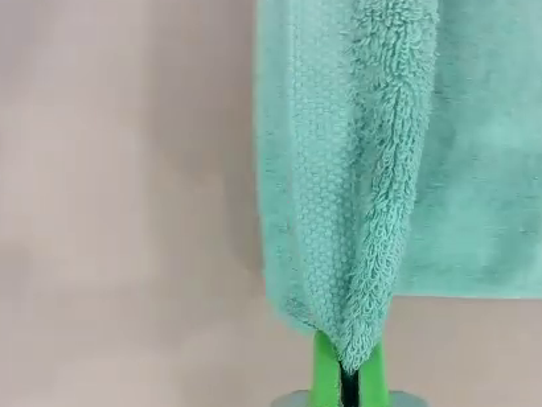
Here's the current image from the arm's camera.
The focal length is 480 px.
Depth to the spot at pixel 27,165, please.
22.0 centimetres

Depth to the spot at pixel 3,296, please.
24.1 centimetres

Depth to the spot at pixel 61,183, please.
22.3 centimetres

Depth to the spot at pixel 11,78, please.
20.9 centimetres

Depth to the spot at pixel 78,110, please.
21.3 centimetres

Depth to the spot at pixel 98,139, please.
21.6 centimetres

